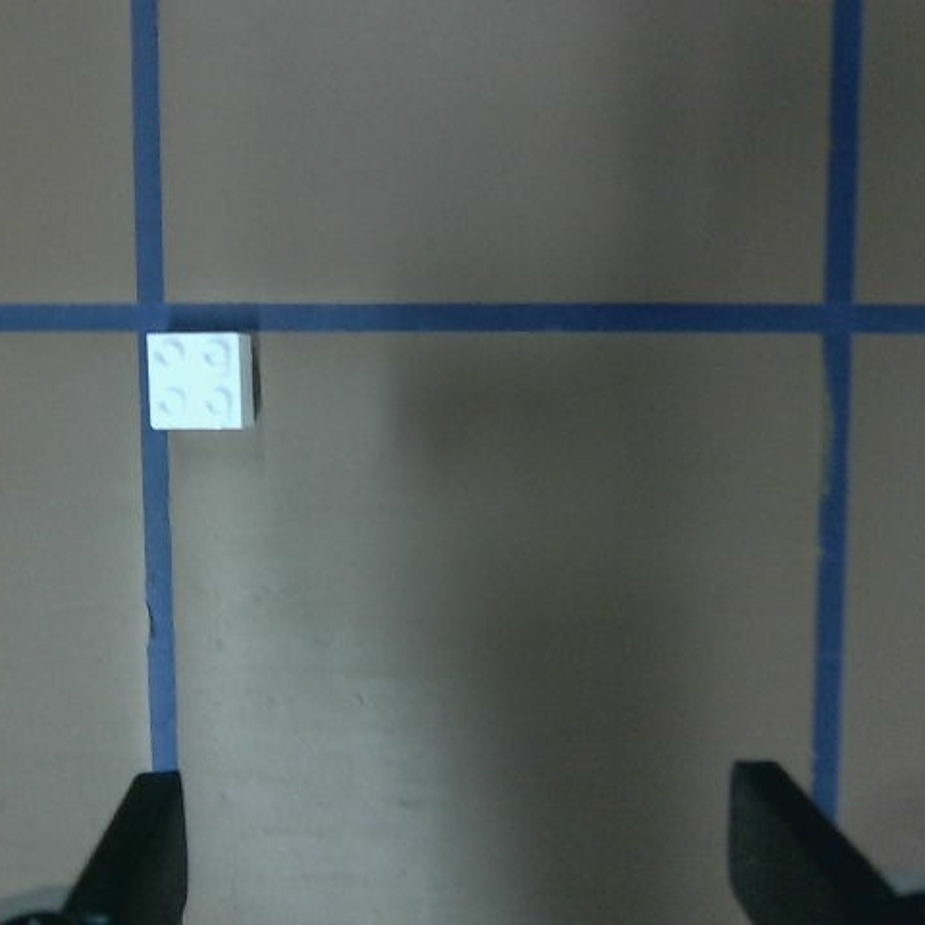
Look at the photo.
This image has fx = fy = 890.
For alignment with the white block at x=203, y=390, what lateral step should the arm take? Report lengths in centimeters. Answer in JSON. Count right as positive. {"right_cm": -7.3}
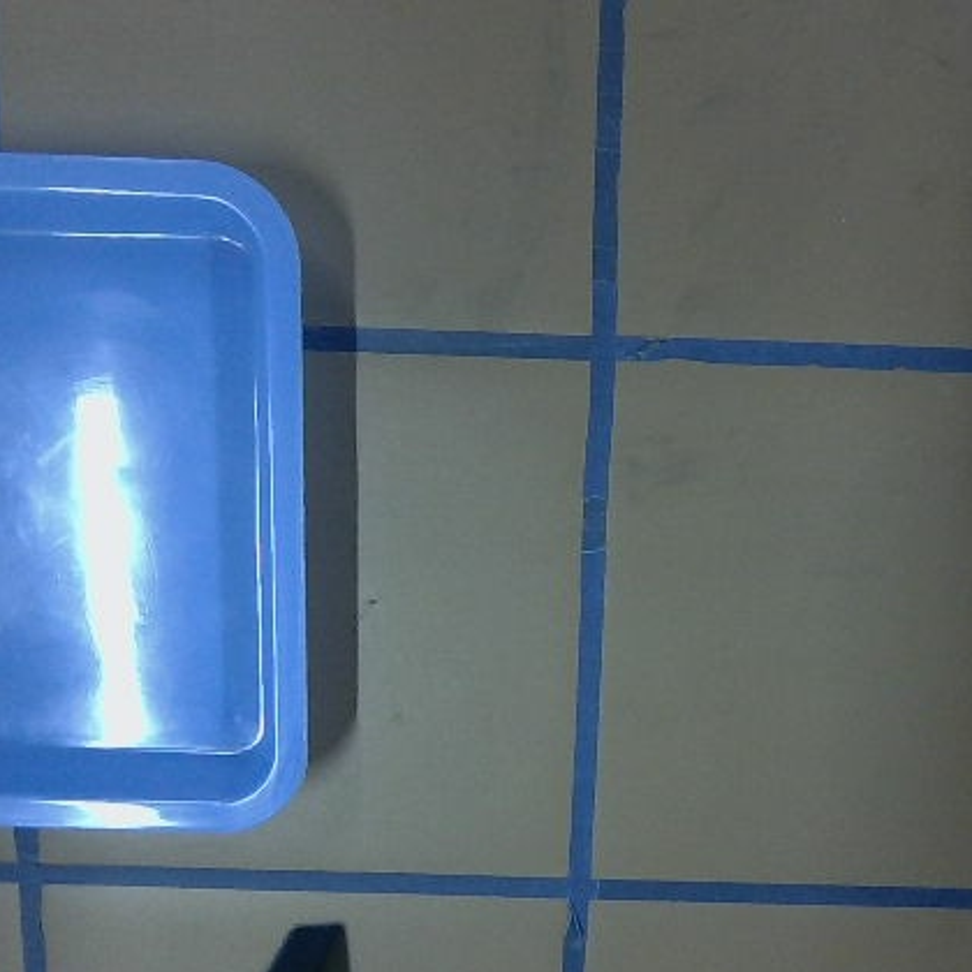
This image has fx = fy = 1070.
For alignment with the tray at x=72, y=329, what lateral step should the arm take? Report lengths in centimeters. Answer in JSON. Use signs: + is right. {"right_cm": -22.2}
